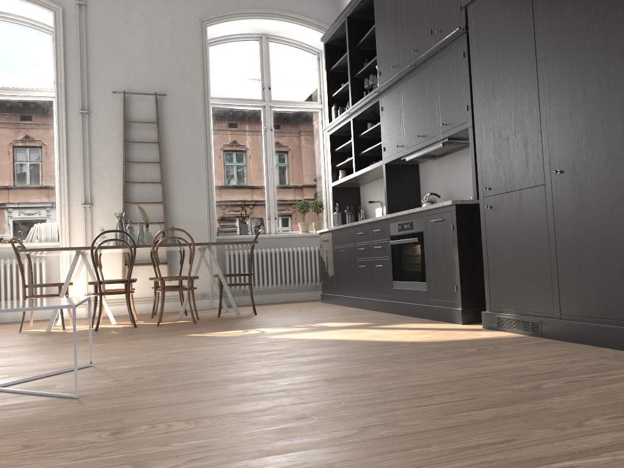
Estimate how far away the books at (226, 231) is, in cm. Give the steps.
Edge pixels: (217, 231), (236, 231)
True span ≈ 27.4 cm
Apparent span = 236 − 217 = 19 px
Focal length ≈ 540 px
Distance = focal length × true span / apparent span = 540 × 27.4 / 19 = 778.7 cm
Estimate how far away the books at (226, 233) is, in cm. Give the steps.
Edge pixels: (216, 233), (236, 233)
True span ≈ 27.9 cm
Apparent span = 236 − 216 = 20 px
Distance = focal length × true span / apparent span = 540 × 27.9 / 20 = 753.3 cm
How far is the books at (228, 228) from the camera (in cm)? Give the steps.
Edge pixels: (217, 228), (237, 228)
True span ≈ 27.7 cm
Apparent span = 237 − 217 = 20 px
Distance = focal length × true span / apparent span = 540 × 27.7 / 20 = 747.9 cm
